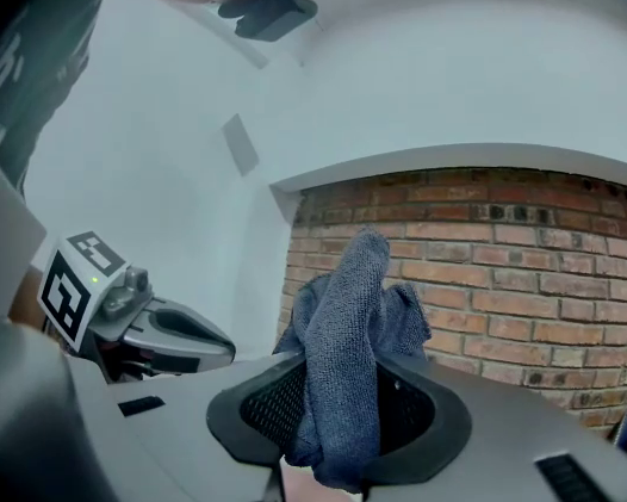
Ranking the spot at x=209, y=329 and the spot at x=205, y=225 by depth, the farther comes out as the spot at x=205, y=225.
The camera depth at the spot at x=199, y=248 is 59.6 centimeters.
The picture puts the spot at x=341, y=208 at a depth of 66.4 centimeters.
The camera depth at the spot at x=216, y=209 is 66.8 centimeters.
The camera is separated from the spot at x=343, y=117 by 55.0 centimeters.
From where the picture was taken, the spot at x=404, y=161 is about 43.6 centimeters away.
The real-world distance between the spot at x=341, y=208 and the spot at x=404, y=161 is approximately 28.4 centimeters.
